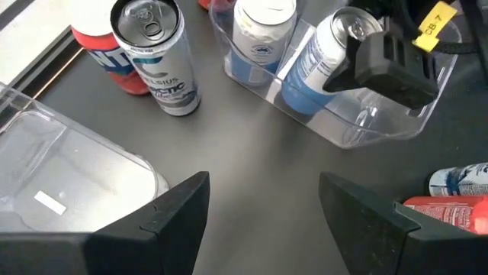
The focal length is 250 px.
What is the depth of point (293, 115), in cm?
33.5
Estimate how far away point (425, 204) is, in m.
0.289
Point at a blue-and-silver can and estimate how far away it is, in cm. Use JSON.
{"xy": [264, 17], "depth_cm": 23.9}
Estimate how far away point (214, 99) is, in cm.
35.1
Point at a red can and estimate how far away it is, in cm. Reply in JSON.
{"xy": [90, 11], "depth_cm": 22.8}
